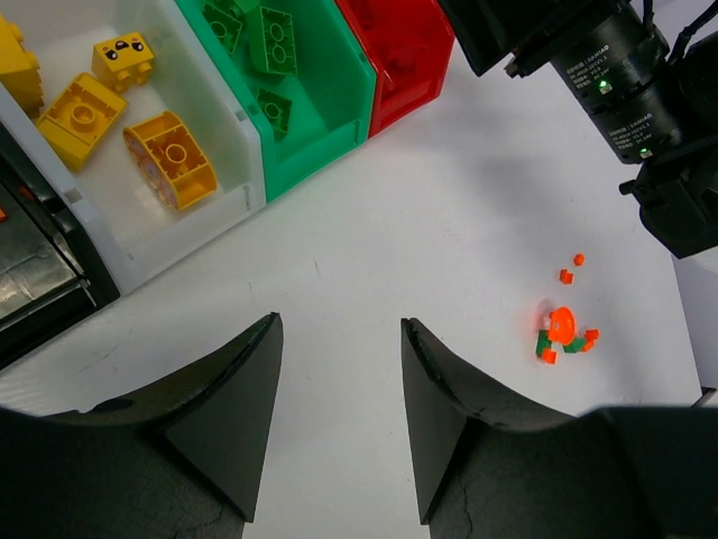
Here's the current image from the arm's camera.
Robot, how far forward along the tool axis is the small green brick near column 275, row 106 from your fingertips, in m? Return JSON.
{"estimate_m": 0.253}
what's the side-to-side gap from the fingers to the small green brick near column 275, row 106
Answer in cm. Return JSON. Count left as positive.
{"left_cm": 6.5}
